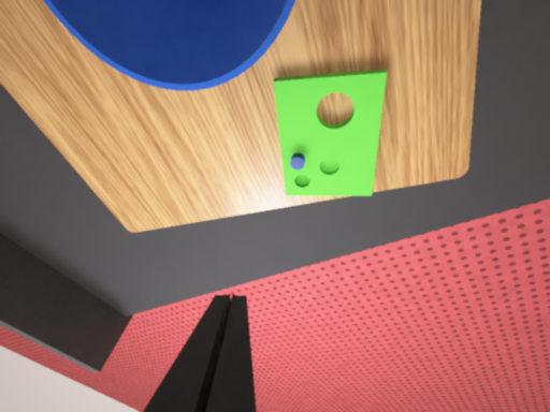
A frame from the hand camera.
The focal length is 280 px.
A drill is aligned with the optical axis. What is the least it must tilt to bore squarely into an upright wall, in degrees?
50°
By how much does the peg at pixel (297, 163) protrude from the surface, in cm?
1cm
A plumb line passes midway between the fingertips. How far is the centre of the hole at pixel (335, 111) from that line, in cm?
7cm
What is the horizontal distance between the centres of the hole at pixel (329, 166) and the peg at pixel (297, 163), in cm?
3cm
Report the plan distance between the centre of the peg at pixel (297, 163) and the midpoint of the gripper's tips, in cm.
2cm
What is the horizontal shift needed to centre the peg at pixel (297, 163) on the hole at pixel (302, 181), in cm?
3cm
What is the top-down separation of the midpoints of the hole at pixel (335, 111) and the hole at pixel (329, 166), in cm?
5cm
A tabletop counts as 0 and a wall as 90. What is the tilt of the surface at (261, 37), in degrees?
71°
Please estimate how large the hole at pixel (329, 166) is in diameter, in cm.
2cm
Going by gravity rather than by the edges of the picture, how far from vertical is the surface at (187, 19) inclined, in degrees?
34°
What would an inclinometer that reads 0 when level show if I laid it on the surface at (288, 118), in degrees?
0°
